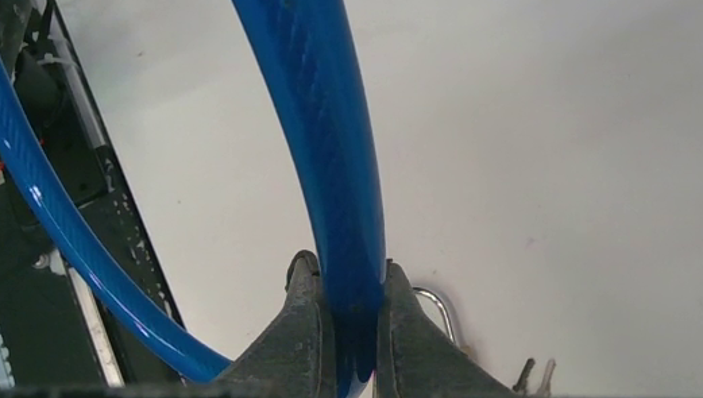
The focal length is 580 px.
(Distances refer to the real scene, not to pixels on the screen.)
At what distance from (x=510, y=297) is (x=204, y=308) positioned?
8.86 inches

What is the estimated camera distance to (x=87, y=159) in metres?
0.47

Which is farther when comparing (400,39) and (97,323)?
(400,39)

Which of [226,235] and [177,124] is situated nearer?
[226,235]

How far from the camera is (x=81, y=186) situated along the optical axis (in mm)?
462

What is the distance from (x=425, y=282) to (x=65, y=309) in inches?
10.48

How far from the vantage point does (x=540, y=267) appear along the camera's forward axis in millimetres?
430

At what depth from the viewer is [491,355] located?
1.344ft

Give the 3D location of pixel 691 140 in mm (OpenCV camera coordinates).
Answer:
(273, -47, 459)

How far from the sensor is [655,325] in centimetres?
41.1

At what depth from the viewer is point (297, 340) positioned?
92 millimetres

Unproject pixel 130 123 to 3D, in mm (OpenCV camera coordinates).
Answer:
(-183, -63, 486)

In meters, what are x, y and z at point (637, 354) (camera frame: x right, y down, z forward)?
(0.203, 0.110, 0.405)

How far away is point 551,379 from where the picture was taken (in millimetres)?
402

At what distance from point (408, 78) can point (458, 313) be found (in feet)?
0.65

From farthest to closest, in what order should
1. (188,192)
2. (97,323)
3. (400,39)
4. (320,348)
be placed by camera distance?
(400,39)
(188,192)
(97,323)
(320,348)

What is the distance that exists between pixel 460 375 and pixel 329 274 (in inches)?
1.32

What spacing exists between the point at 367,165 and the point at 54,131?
1.511 ft

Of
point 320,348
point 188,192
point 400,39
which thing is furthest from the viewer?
point 400,39

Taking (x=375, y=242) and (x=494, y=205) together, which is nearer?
(x=375, y=242)

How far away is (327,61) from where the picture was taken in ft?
0.26

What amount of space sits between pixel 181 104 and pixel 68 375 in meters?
0.23

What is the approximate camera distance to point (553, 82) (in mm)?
482
